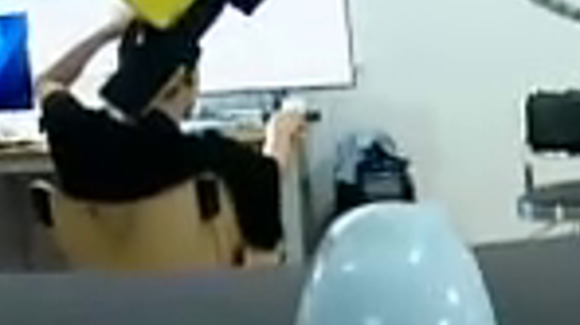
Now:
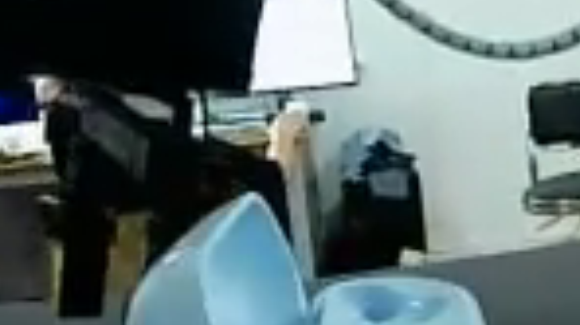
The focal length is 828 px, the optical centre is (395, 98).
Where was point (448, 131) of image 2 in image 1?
[443, 137]
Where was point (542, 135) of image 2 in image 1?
[539, 142]
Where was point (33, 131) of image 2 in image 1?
[27, 119]
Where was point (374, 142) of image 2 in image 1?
[368, 145]
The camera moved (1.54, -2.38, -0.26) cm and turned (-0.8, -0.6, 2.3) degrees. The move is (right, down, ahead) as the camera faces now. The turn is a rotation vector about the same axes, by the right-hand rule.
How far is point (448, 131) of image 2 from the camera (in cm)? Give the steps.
In image 1: (443, 137)
Lens distortion: small
Corrected for the turn = (443, 137) rotated by (0.8, 0.6, -2.3) degrees = (453, 123)
Parallax in y = 123 − 131 = -8 px, too small to triangulate
Depth ≈ 274.7 cm
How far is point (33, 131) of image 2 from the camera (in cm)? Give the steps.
In image 1: (27, 119)
Lens distortion: too large to triangulate
Depth ≈ 256.6 cm
